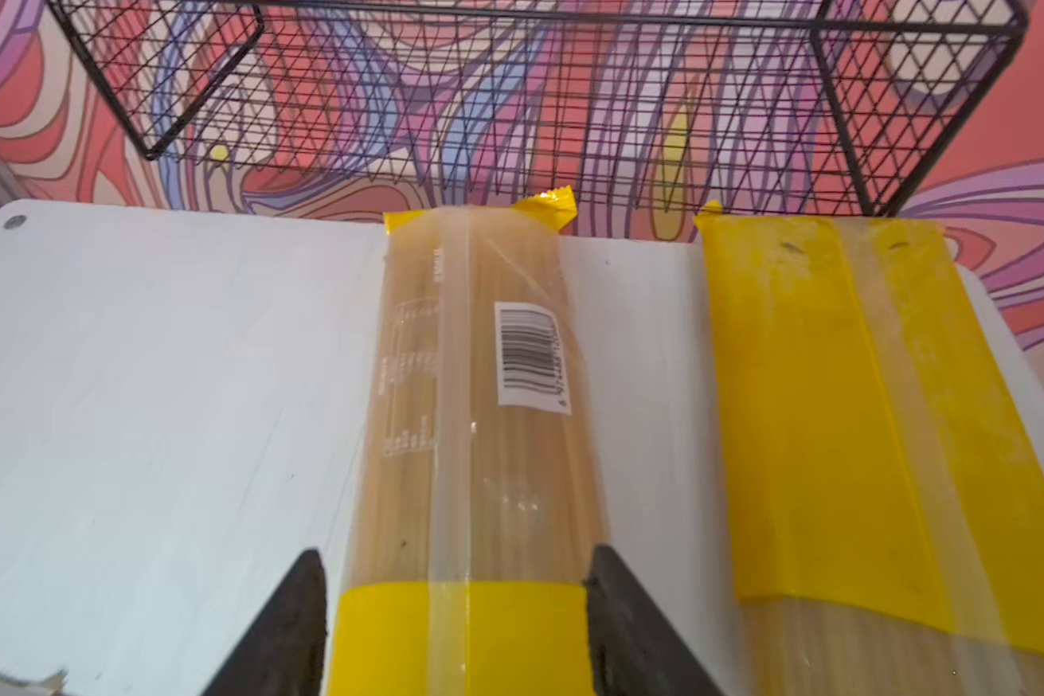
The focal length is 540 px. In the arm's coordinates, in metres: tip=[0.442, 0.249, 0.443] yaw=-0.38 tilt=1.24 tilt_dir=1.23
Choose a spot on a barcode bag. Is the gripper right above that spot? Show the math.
Barcode bag: at (458, 663)
Where the gripper would land: (463, 645)
Error right in the image ≈ -0.001 m
Error up in the image ≈ -0.004 m
Image right, in the arm's axes = (cos(yaw), sin(yaw)) = (cos(-0.38), sin(-0.38)) = (0.929, -0.371)
Image up, in the arm's axes = (-sin(yaw), cos(yaw)) = (0.371, 0.929)
Move = error right × image right + error up × image up = -0.001 × (0.929, -0.371) + (-0.004) × (0.371, 0.929) = (-0.002, -0.003) m
New position = tip + move = (0.442, 0.249) + (-0.002, -0.003) = (0.440, 0.246) m
Distance to move = √((-0.002)² + (-0.003)²) = 0.004 m
Lined up (within 0.02 m)? 0.004 < 0.02, so yes
